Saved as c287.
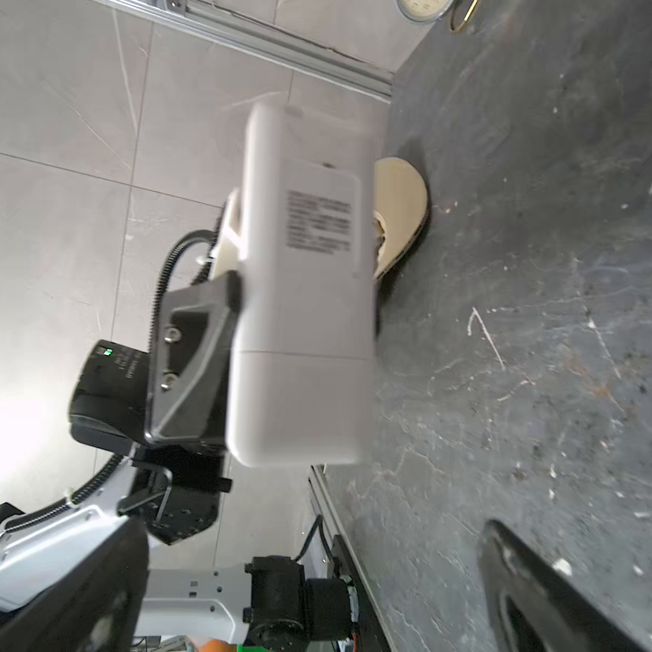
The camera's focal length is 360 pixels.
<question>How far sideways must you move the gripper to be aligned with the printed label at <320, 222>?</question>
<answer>right 0.4 centimetres</answer>
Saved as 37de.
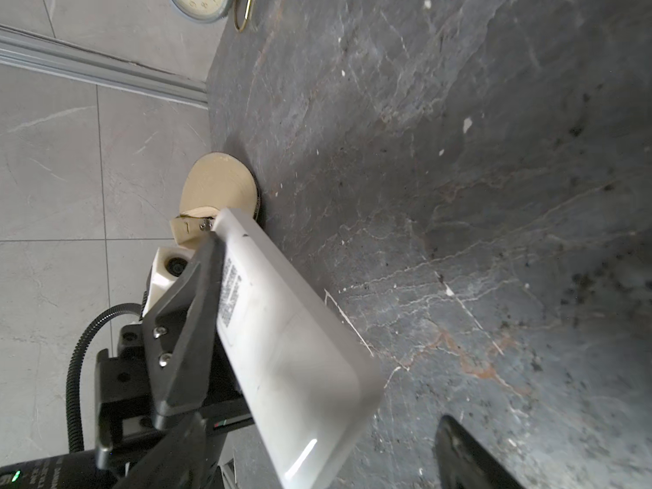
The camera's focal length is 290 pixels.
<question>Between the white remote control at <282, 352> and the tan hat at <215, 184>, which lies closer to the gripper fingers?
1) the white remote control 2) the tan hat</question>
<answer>1) the white remote control</answer>
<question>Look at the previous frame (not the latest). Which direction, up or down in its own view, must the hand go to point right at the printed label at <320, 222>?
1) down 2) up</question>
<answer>2) up</answer>
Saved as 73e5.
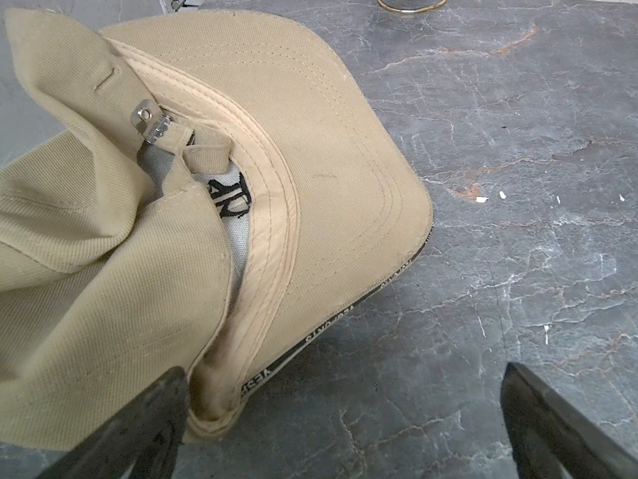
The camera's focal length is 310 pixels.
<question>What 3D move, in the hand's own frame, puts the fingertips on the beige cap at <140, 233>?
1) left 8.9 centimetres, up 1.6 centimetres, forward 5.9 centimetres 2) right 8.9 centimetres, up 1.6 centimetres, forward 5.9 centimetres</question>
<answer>1) left 8.9 centimetres, up 1.6 centimetres, forward 5.9 centimetres</answer>
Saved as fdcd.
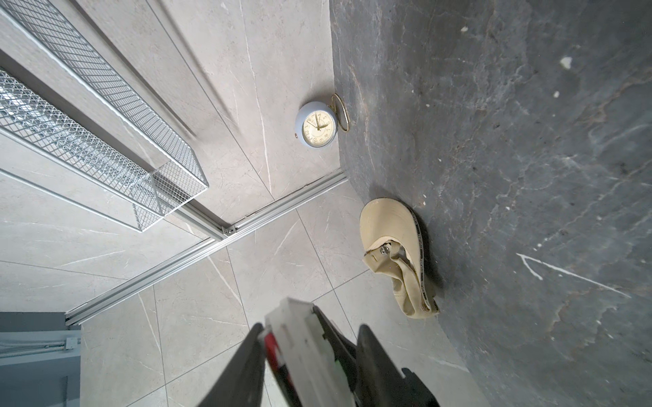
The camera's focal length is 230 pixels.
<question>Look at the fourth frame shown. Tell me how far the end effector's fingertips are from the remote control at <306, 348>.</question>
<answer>2.7 centimetres</answer>
